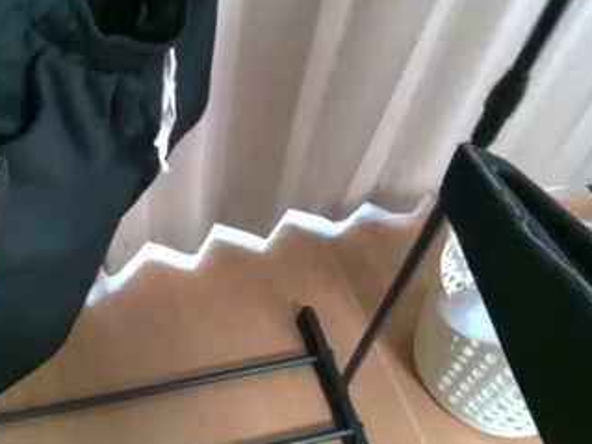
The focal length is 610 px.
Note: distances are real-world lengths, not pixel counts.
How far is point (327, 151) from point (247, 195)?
0.662ft

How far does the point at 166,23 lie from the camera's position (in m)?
0.47

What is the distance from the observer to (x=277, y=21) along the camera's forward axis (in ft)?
3.40

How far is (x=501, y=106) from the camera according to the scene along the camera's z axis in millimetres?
724

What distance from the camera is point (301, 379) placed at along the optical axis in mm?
1345

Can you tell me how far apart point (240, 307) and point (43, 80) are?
110.1 cm

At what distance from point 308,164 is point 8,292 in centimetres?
95.5

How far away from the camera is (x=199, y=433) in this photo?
122.2cm

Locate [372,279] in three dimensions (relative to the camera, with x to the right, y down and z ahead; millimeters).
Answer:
(177, 137, 1555)

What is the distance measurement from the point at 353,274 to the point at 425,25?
638 millimetres

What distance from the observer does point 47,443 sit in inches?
44.79

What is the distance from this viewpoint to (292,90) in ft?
3.75

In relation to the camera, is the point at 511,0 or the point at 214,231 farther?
the point at 214,231

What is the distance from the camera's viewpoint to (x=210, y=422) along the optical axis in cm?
124.0

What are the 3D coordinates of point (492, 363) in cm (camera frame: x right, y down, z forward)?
(32.8, 23.9, 113.2)

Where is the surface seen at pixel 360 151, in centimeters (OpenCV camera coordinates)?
(13.7, -15.9, 139.4)

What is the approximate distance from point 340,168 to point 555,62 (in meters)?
0.49

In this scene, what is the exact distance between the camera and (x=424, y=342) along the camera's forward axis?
4.438 feet

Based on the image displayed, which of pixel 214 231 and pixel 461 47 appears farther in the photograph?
pixel 214 231

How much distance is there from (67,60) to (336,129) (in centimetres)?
97.1

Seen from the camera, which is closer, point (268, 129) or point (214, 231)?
point (268, 129)
